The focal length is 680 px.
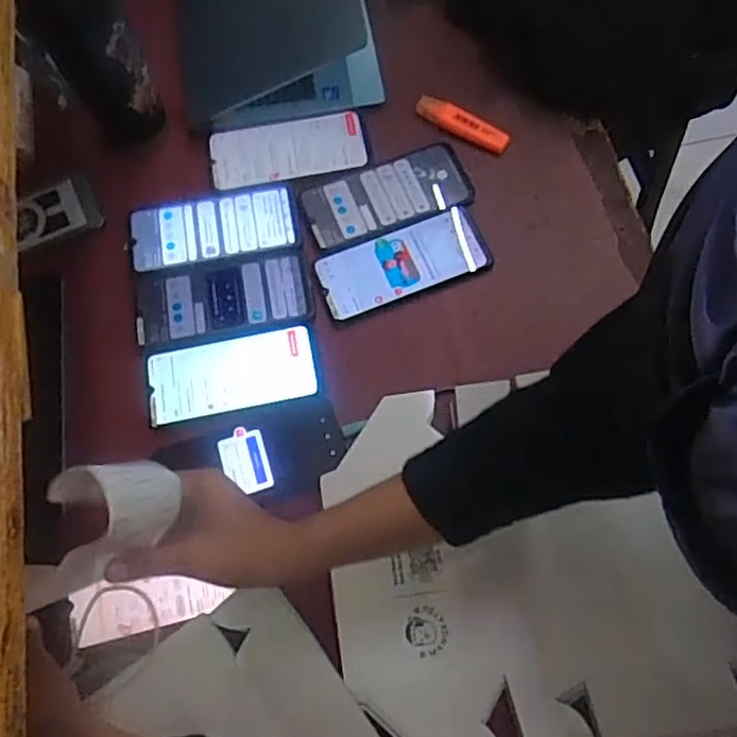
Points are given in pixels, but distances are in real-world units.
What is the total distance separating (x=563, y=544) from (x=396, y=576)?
5.40 inches

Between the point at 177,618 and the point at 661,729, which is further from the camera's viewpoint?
the point at 177,618

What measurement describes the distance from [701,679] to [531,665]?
0.12 meters

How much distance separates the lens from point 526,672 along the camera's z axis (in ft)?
1.71

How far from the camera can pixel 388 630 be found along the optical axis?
0.53m

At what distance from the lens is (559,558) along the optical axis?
54.6cm

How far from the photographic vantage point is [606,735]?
495mm

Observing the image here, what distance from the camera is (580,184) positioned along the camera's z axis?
0.68 meters

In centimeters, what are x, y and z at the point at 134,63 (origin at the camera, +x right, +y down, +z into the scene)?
(-22.4, -29.2, 64.6)

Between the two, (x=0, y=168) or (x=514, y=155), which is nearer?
(x=0, y=168)

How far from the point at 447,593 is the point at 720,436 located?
11.95 inches

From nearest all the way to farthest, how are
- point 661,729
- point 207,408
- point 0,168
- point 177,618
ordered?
point 0,168
point 661,729
point 177,618
point 207,408

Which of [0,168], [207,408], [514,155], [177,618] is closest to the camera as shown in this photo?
[0,168]

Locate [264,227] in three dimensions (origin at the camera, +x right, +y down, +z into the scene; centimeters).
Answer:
(-10.4, -14.1, 67.7)

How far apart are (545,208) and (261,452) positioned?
36.5 centimetres

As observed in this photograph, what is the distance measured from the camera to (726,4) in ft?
2.53

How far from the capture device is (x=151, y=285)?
26.10 inches

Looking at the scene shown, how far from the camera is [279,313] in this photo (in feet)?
2.11

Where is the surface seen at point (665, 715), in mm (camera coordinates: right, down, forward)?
(218, 255, 498)

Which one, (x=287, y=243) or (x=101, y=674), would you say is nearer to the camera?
(x=101, y=674)

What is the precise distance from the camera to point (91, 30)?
0.62 meters

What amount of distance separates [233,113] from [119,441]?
0.36 m

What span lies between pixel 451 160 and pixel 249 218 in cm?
21.7
